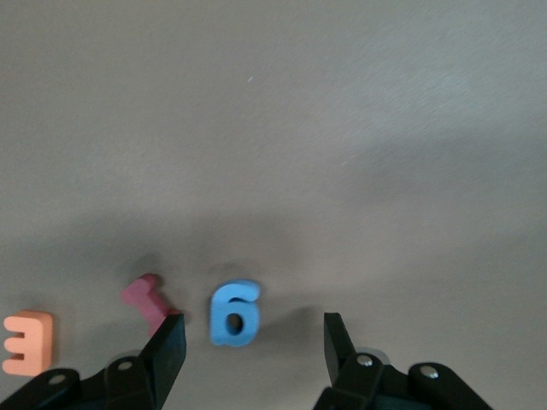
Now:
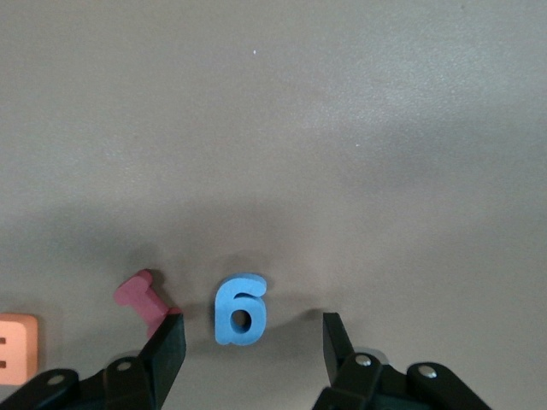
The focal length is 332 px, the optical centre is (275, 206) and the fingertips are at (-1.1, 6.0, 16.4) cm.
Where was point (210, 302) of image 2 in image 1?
[208, 305]
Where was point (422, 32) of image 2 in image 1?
[404, 60]
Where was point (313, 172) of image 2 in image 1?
[303, 187]
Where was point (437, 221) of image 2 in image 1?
[421, 234]
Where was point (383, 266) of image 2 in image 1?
[373, 274]
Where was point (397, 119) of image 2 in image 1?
[380, 140]
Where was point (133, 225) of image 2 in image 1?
[139, 234]
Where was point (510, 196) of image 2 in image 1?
[491, 211]
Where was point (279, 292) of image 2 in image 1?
[272, 296]
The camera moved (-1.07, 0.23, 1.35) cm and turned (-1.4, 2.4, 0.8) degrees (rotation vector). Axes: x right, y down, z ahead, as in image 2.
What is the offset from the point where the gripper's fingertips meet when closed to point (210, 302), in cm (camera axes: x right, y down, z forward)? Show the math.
In image 1: (208, 305)
Lens distortion: small
Without the rotation = (208, 305) rotated by (1.4, -2.4, -0.8) degrees = (195, 298)
Disparity in x = 195 - 210 = -15 px
Pixels from centre = 195 - 275 = -80 px
Depth = (focal length · move right - pixels from centre · move ahead) / disparity = (332 · (-1.07) - (-80) · 1.35) / (-15) = (-355.24 - (-108)) / (-15) = -247.24 / (-15) = 16.5 cm
Right of the camera = (x - centre x) · depth / focal length = (210 - 275) · 16.5 / 332 = -3.2 cm
Down from the camera = (y - centre y) · depth / focal length = (302 - 206) · 16.5 / 332 = 4.8 cm
From the fingertips = (right, down, depth) - fingertips = (-3.2, 4.8, 16.5) - (-1.1, 6.0, 16.4) = (-2.1, -1.2, 0.1) cm
Would closing now pinch that exact spot? maybe
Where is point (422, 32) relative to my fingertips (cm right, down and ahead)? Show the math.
In image 1: (404, 60)
Lens distortion: small
Without the rotation = (404, 60) rotated by (1.4, -2.4, -0.8) degrees = (387, 51)
Disparity in x = 387 - 422 = -35 px
Pixels from centre = 387 - 275 = 112 px
Depth = (focal length · move right - pixels from centre · move ahead) / disparity = (332 · (-1.07) - 112 · 1.35) / (-35) = (-355.24 - 151.2) / (-35) = -506.44 / (-35) = 14.5 cm
Right of the camera = (x - centre x) · depth / focal length = (422 - 275) · 14.5 / 332 = 6.4 cm
Down from the camera = (y - centre y) · depth / focal length = (32 - 206) · 14.5 / 332 = -7.6 cm
From the fingertips = (right, down, depth) - fingertips = (6.4, -7.6, 14.5) - (-1.1, 6.0, 16.4) = (7.5, -13.6, -1.9) cm
Would closing now pinch that exact spot? no
